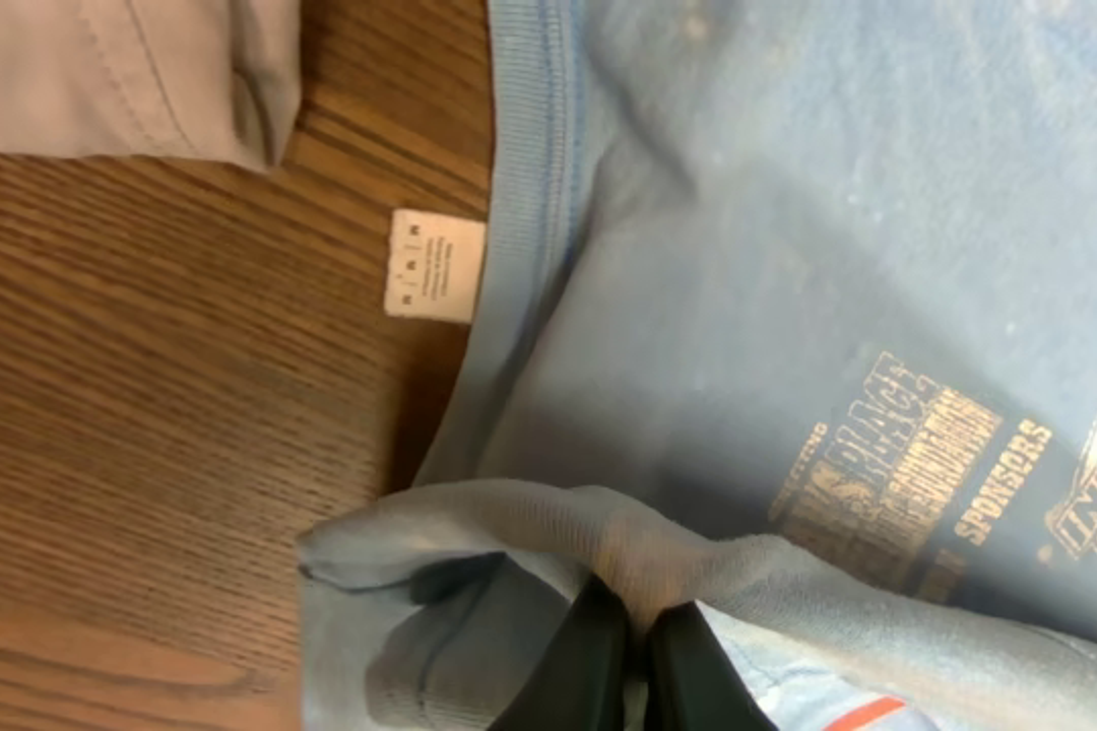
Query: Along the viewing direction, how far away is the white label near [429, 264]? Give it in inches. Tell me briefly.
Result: The depth of the white label near [429, 264] is 6.6 in.
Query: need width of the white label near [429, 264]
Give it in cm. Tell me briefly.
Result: Side to side, the width of the white label near [429, 264] is about 2.2 cm.
